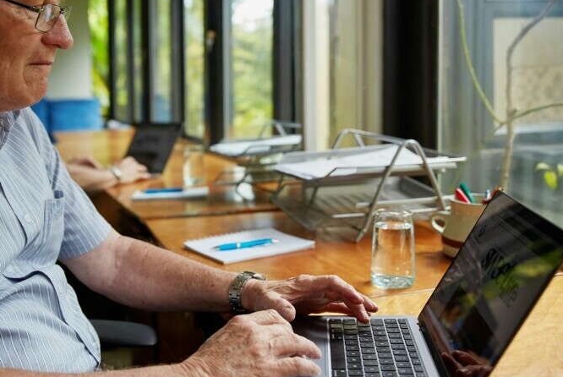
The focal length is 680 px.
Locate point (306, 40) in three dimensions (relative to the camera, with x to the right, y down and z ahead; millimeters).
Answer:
(83, -498, 2280)

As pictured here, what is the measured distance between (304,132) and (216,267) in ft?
3.40

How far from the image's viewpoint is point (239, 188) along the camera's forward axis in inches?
95.5

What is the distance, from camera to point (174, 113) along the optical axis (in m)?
4.72

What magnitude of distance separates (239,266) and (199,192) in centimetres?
89

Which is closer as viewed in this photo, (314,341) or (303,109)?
(314,341)

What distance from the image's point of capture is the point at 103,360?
4.50ft

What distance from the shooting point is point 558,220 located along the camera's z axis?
160cm

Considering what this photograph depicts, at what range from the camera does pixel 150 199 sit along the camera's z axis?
2.22 m

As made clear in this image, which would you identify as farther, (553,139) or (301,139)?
(301,139)

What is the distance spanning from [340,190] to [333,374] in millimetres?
1001

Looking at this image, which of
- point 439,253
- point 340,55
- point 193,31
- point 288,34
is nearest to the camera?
point 439,253

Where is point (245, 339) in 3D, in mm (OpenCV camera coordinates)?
(-47, 196, 894)

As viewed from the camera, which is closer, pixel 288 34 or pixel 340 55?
pixel 340 55

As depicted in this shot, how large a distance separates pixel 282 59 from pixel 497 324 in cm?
235

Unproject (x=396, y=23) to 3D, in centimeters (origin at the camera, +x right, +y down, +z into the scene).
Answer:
(35, -51, 213)

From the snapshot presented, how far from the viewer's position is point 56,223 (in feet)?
4.18

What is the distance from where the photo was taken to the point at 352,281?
1311 mm

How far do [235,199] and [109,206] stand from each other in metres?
0.52

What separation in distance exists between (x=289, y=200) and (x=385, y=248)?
0.60m

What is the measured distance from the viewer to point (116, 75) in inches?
240

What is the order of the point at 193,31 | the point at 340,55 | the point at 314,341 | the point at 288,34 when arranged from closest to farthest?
the point at 314,341, the point at 340,55, the point at 288,34, the point at 193,31

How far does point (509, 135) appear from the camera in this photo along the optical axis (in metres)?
1.75
